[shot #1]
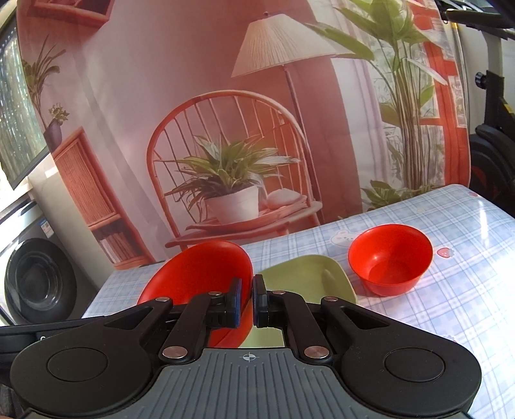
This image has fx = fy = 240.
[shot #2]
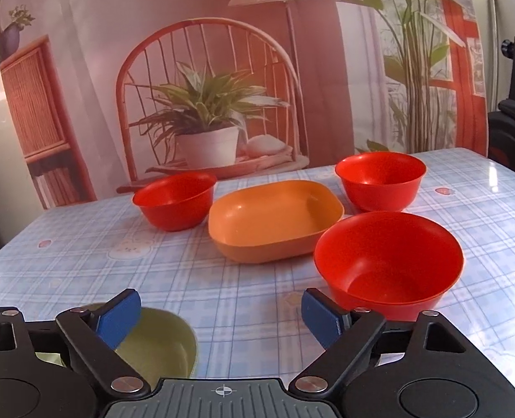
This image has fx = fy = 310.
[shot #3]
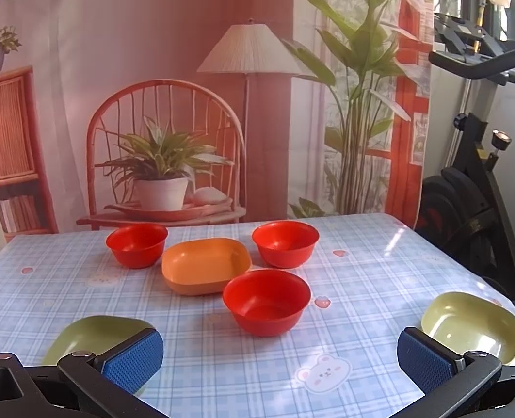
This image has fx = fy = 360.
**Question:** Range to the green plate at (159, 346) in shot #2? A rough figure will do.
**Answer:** 204 mm

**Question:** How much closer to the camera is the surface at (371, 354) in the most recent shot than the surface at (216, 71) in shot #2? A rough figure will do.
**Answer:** 197 mm

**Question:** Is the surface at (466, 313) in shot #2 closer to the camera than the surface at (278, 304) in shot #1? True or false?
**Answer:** false

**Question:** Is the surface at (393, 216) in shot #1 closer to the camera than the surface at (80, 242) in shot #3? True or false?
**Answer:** true

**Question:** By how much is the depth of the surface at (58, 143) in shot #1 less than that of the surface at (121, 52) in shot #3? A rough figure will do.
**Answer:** 224 mm

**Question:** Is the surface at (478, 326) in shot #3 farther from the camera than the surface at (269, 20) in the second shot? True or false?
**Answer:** false

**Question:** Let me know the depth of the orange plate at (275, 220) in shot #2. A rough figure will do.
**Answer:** 383 mm

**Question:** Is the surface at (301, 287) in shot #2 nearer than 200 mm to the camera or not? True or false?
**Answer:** false

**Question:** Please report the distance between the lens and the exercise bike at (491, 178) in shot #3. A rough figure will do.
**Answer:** 816 mm

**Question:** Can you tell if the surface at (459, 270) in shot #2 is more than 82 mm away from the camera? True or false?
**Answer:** true

